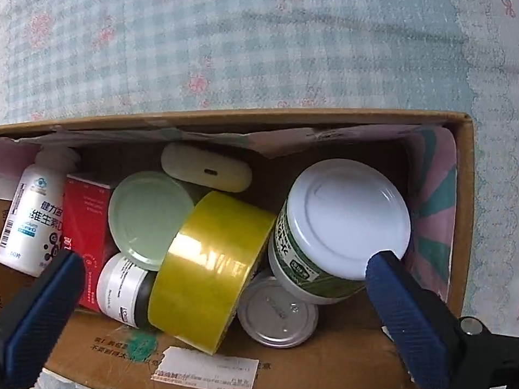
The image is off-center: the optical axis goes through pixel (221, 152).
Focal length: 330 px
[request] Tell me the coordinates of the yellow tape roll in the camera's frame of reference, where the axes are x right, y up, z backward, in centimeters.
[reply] -0.8, -5.3, -15.5
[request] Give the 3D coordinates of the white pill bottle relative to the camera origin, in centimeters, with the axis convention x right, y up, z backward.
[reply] -13.9, -5.5, -20.8
